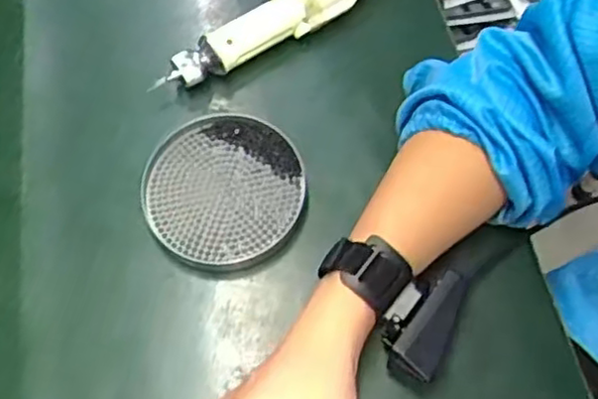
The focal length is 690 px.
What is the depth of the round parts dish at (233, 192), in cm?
50.1
